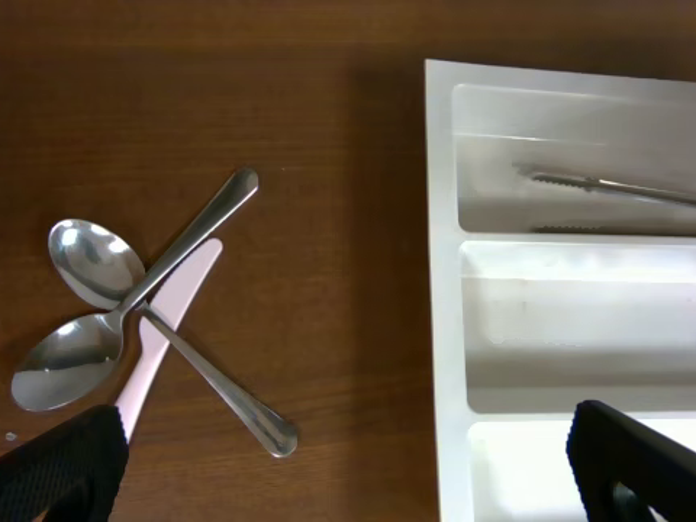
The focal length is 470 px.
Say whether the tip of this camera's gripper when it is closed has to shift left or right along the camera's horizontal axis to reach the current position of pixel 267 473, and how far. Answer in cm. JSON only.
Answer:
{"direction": "left", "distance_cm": 4.7}

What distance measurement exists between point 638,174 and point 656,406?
0.172 metres

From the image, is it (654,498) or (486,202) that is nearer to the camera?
(654,498)

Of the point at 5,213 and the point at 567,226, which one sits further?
the point at 567,226

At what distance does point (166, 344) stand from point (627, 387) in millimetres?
299

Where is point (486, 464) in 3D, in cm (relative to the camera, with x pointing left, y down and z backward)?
(-8.7, 12.8, -29.4)

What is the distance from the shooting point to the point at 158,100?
0.324 meters

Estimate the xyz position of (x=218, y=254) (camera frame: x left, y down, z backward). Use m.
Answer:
(0.083, -0.004, -0.303)

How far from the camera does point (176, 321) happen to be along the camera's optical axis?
0.949ft

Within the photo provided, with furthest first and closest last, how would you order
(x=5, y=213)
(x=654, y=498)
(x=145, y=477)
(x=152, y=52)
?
1. (x=152, y=52)
2. (x=5, y=213)
3. (x=145, y=477)
4. (x=654, y=498)

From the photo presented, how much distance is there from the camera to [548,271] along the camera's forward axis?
0.310 metres

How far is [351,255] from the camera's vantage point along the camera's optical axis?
12.34 inches

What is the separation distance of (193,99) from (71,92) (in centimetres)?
8.1

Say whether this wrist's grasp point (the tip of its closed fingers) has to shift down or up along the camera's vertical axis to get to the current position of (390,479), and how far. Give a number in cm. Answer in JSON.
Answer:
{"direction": "down", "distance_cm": 9.9}

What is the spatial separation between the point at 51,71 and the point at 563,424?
39.7cm

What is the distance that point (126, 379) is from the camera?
11.02 inches

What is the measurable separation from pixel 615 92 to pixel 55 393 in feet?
1.260

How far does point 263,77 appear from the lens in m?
0.337

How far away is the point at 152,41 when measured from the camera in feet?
1.098

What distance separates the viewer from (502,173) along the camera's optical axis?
1.109 ft

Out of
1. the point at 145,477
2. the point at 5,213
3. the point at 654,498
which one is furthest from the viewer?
the point at 5,213

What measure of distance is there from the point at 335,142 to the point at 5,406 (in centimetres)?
26.0

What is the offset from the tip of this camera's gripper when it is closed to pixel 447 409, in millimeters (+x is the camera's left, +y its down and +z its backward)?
(-53, 45, -156)

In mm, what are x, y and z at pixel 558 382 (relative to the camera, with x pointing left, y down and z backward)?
(-139, 80, -308)

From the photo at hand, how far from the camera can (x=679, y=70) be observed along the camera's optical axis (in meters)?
0.376

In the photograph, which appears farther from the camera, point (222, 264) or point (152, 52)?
point (152, 52)

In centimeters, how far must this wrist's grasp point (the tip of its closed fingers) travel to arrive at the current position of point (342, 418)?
20.5
